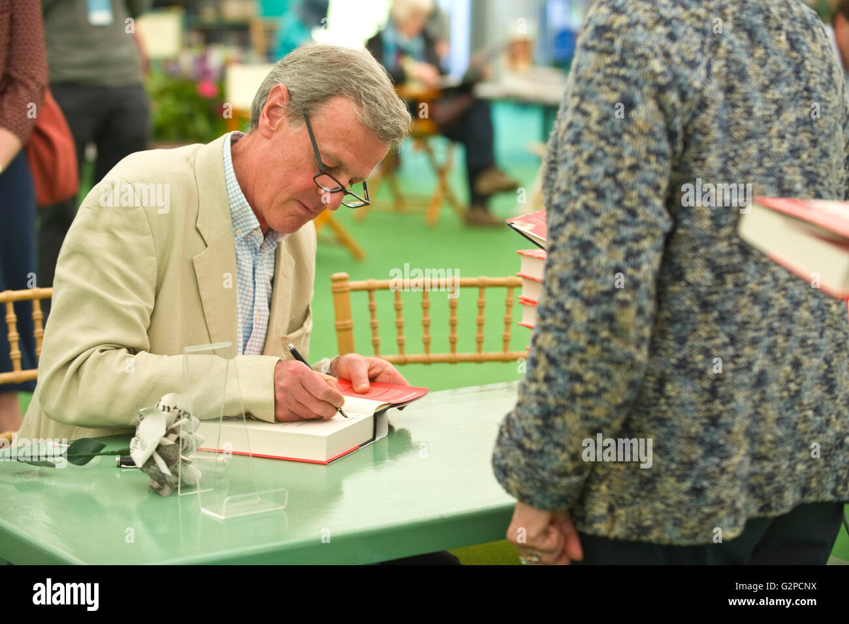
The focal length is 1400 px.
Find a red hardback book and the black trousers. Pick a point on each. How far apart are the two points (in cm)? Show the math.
Red hardback book: at (315, 430), depth ≈ 185.9 cm
Black trousers: at (111, 142), depth ≈ 375.3 cm
Gap across the image ≈ 92.6 cm
Depth gap = 375.3 - 185.9 = 189.4 cm
Total distance = √(gap across the image² + depth gap²) = √(92.6² + 189.4²) = 210.8 cm
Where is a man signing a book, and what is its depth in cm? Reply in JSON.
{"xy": [215, 258], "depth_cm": 202.0}
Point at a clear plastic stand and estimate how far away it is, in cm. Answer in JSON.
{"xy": [221, 437], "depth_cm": 183.3}
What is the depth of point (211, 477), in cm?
172.9
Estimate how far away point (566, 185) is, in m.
1.448
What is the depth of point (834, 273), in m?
1.347
